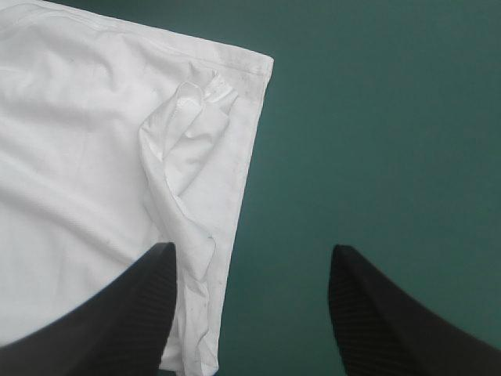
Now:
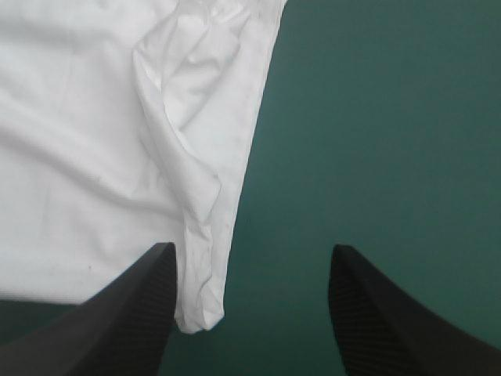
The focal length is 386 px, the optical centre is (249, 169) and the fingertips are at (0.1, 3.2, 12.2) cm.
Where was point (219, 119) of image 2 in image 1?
[212, 185]
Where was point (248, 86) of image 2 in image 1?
[237, 154]
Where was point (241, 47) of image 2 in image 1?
[231, 121]
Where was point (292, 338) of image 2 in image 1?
out of view
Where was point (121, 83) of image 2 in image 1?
[127, 155]
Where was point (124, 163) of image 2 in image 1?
[130, 227]
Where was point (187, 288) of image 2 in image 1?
[187, 343]
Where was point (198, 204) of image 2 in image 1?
[196, 263]
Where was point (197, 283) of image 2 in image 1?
[196, 338]
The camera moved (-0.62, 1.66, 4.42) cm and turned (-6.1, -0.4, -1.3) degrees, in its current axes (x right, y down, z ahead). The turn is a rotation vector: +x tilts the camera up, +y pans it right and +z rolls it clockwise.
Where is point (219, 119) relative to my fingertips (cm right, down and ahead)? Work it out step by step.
Match in image 1: (212, 185)
Lens distortion: small
With the camera's turn undone = (212, 185) rotated by (6.1, 0.4, 1.3) degrees = (215, 143)
Parallax in y = 143 - 119 = 24 px
Pixels from centre = 143 - 169 = -26 px
Depth = (focal length · move down - pixels from centre · move ahead) / parallax = (386 · 1.66 - (-26) · 4.42) / 24 = (640.76 - (-114.92)) / 24 = 755.68 / 24 = 31.5 cm
Right of the camera = (x - centre x) · depth / focal length = (219 - 249) · 31.5 / 386 = -2.4 cm
Down from the camera = (y - centre y) · depth / focal length = (119 - 169) · 31.5 / 386 = -4.1 cm
Offset = (right, down, depth) - fingertips = (-2.4, -4.1, 31.5) - (0.1, 3.2, 12.2) = (-2.5, -7.3, 19.3) cm
Would the fingertips close on that exact spot? no
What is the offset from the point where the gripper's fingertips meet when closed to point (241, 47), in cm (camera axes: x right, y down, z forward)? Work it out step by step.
Match in image 1: (231, 121)
Lens distortion: small
With the camera's turn undone = (231, 121) rotated by (6.1, 0.4, 1.3) degrees = (235, 78)
Parallax in y = 78 - 47 = 31 px
Pixels from centre = 78 - 169 = -91 px
Depth = (focal length · move down - pixels from centre · move ahead) / parallax = (386 · 1.66 - (-91) · 4.42) / 31 = (640.76 - (-402.22)) / 31 = 1042.98 / 31 = 33.6 cm
Right of the camera = (x - centre x) · depth / focal length = (241 - 249) · 33.6 / 386 = -0.7 cm
Down from the camera = (y - centre y) · depth / focal length = (47 - 169) · 33.6 / 386 = -10.6 cm
Offset = (right, down, depth) - fingertips = (-0.7, -10.6, 33.6) - (0.1, 3.2, 12.2) = (-0.8, -13.8, 21.4) cm
Would the fingertips close on that exact spot? no
